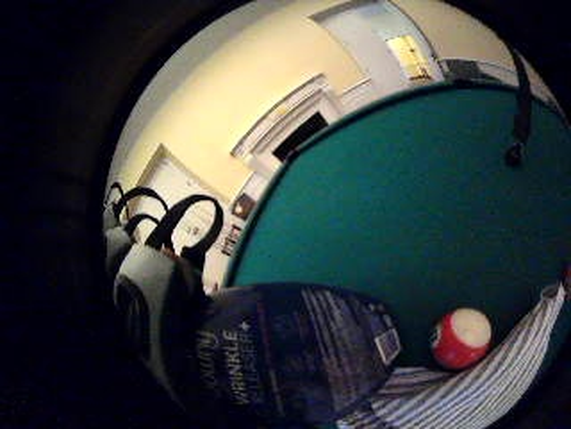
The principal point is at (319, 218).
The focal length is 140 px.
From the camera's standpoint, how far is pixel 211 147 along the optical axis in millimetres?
1821

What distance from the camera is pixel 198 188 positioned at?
6.361 feet

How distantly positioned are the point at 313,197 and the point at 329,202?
3.76 inches

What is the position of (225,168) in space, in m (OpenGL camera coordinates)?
(-1.774, 0.955, -2.119)

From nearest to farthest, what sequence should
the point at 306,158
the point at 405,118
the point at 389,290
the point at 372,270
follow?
1. the point at 389,290
2. the point at 372,270
3. the point at 405,118
4. the point at 306,158

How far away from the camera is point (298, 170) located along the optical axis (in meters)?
0.727

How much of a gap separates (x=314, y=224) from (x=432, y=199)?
25.9 cm

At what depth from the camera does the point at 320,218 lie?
33.7 cm

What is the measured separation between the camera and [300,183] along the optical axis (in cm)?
58.5

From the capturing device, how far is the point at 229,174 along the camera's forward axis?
7.175ft

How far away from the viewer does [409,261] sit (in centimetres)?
14.9

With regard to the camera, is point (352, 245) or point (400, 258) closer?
point (400, 258)

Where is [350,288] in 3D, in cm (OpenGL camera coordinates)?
(4.6, -10.4, -18.6)

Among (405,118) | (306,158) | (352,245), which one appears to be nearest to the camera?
(352,245)

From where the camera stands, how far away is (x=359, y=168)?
1.125 feet

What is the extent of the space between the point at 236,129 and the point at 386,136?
272.3 cm

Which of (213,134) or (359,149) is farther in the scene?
(213,134)

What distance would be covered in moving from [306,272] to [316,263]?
0.105 ft

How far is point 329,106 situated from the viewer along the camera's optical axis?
6.456ft

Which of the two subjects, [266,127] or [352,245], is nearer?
[352,245]

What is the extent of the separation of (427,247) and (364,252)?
0.093 metres

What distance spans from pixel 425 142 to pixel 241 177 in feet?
9.238

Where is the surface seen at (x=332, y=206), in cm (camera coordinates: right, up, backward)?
(3.2, 3.2, -33.2)
